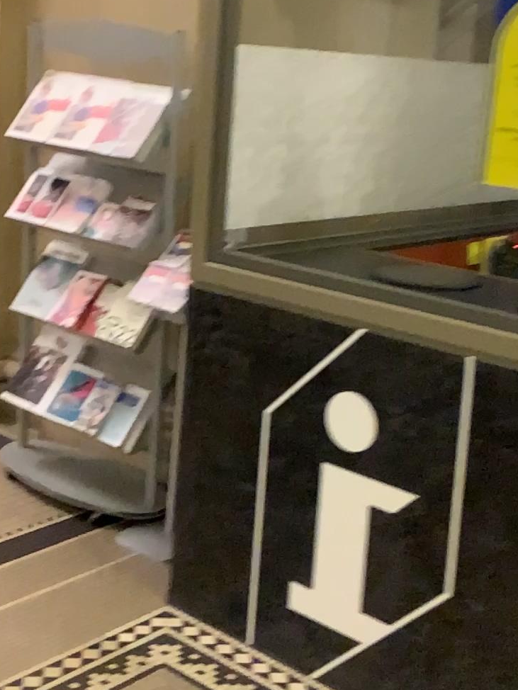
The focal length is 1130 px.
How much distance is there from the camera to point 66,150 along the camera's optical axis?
366cm

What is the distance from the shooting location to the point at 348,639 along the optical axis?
2.83 m

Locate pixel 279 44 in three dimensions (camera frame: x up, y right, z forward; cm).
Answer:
(102, 7, 375)

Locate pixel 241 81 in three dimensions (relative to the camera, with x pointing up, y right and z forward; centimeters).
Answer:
(71, -5, 297)

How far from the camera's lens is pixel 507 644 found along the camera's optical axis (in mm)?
2544

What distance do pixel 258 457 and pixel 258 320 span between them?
0.35m

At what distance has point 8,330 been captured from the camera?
4.52 meters

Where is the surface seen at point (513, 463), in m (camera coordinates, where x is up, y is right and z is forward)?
(-0.25, 0.55, 2.46)

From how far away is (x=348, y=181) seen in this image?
11.4ft

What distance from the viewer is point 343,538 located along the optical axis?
2798mm

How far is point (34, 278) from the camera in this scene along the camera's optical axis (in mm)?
3896

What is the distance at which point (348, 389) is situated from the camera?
8.94 ft

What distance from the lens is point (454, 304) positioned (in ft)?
8.50
